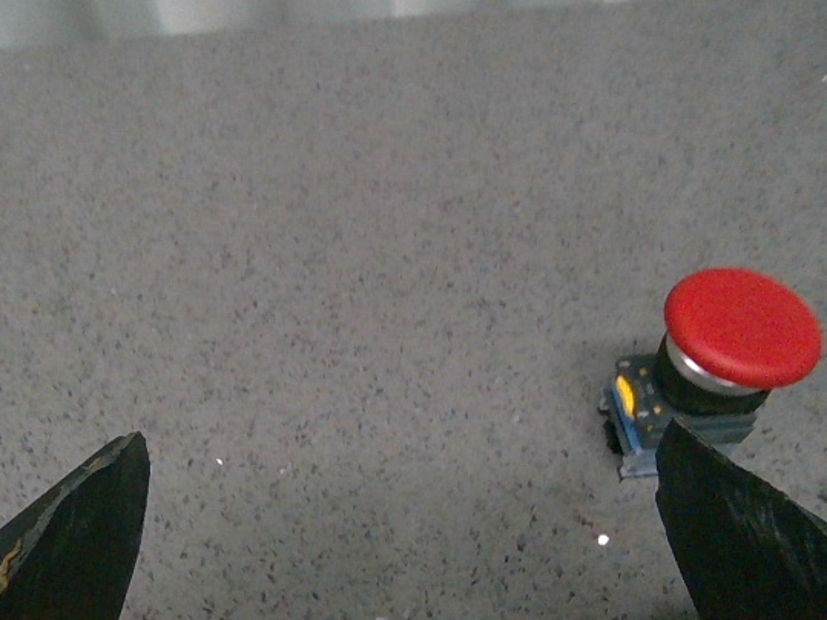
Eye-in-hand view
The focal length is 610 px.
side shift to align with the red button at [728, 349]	right 9 centimeters
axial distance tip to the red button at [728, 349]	5 centimeters
